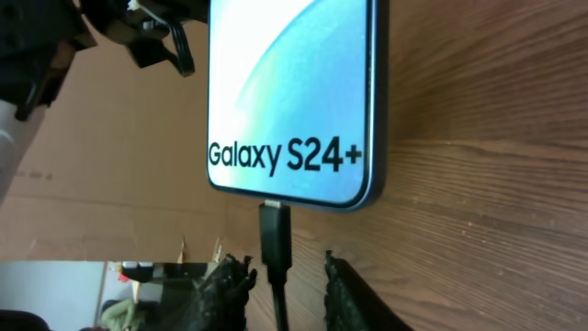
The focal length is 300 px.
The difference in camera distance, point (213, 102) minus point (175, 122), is -713mm.
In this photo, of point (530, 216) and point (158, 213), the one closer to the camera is point (530, 216).
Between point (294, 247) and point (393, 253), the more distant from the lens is point (294, 247).
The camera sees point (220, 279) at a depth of 74mm.
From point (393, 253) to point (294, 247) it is 233mm.
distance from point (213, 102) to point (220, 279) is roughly 67mm
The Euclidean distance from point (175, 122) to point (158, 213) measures 255mm.
